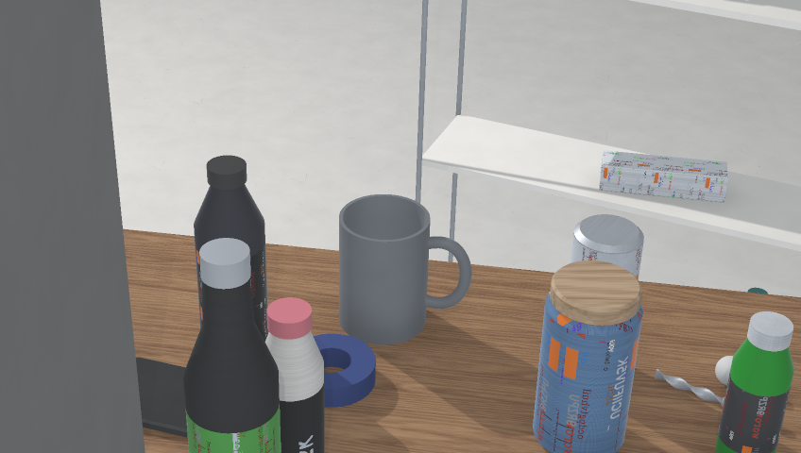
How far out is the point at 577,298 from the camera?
92.6cm

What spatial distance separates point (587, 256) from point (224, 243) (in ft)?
1.037

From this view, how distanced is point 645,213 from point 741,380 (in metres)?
0.941

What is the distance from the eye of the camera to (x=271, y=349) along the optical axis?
898 mm

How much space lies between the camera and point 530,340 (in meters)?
1.119

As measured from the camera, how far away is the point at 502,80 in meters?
2.965

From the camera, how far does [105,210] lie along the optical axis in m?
0.818

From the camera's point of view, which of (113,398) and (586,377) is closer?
(113,398)

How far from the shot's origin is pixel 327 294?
3.831 feet

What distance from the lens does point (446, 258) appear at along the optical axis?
2.350 meters

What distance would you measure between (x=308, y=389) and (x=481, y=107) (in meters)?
1.994

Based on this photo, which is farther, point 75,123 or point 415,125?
point 415,125

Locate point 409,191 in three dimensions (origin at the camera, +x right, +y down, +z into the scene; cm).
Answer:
(1.7, -6.7, 254.4)

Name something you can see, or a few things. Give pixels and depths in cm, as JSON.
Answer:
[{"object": "bottle", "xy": [758, 387], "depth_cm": 94.8}, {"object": "mug", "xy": [390, 269], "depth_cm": 106.9}]

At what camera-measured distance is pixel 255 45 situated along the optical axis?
10.137ft

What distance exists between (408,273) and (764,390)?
11.54 inches

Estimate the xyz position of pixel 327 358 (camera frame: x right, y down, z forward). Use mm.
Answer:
(-59, 106, 1076)

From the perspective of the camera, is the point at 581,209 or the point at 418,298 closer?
the point at 418,298
